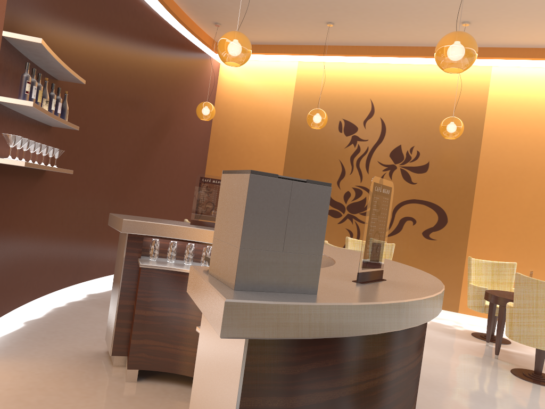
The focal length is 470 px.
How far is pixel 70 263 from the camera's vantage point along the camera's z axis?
17.6 feet

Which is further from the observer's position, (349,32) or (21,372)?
(349,32)

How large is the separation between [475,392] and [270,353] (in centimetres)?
344

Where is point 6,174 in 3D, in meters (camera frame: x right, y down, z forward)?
(-2.07, -0.23, 3.67)

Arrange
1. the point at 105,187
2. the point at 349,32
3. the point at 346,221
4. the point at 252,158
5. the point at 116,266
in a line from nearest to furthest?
1. the point at 116,266
2. the point at 105,187
3. the point at 349,32
4. the point at 346,221
5. the point at 252,158

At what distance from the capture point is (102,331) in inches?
168

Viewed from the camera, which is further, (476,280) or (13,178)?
(476,280)

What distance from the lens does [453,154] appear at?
7.28 meters

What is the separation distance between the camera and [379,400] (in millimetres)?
1592

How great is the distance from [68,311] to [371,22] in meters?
5.23

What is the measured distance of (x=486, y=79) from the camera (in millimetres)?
7166

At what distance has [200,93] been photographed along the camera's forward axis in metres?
8.22

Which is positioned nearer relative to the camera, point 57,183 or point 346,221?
point 57,183

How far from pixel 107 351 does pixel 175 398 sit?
98cm

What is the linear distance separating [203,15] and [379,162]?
355 cm

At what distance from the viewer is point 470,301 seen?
6.16 m

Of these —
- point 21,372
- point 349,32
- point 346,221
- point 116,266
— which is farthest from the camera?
point 346,221

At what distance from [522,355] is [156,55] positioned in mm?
6165

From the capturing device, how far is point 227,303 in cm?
119

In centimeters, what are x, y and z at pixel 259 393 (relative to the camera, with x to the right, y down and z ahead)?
(-4, 52, 130)

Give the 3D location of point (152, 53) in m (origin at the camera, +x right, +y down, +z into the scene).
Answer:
(-1.70, -2.13, 6.67)

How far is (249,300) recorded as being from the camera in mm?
1216

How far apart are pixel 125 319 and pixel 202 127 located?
17.9 feet
